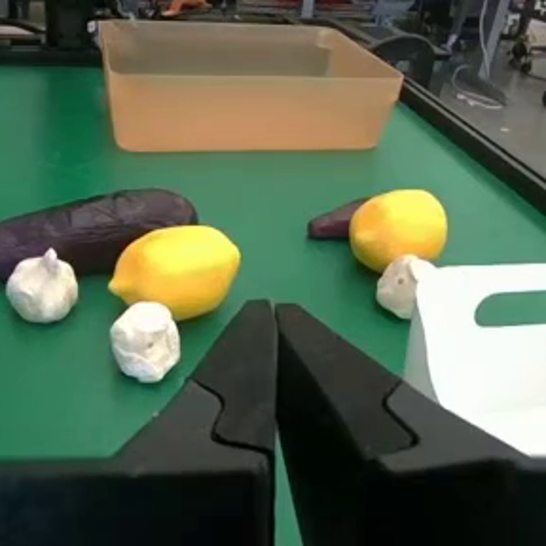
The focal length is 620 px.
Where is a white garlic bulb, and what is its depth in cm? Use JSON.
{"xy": [42, 285], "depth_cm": 30.7}
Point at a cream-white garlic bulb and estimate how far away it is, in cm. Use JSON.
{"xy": [143, 330], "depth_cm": 27.7}
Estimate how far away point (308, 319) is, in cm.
10.0
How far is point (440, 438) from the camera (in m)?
0.06
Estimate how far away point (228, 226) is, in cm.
41.6
